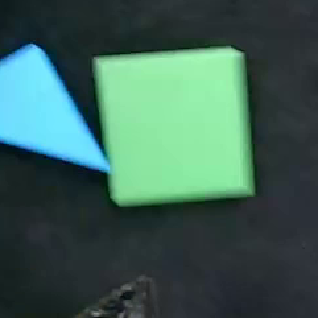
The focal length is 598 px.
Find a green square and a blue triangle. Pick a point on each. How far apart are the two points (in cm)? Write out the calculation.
Green square: at (174, 123), depth ≈ 15.6 cm
Blue triangle: at (14, 107), depth ≈ 15.2 cm
Gap in the image plane ≈ 4.1 cm
Depth gap = 15.6 - 15.2 = 0.4 cm
Distance = √(gap in the image plane² + depth gap²) = √(4.1² + 0.4²) = 4.1 cm
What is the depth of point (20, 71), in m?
0.151
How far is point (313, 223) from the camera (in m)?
0.166
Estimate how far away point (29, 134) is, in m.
0.154
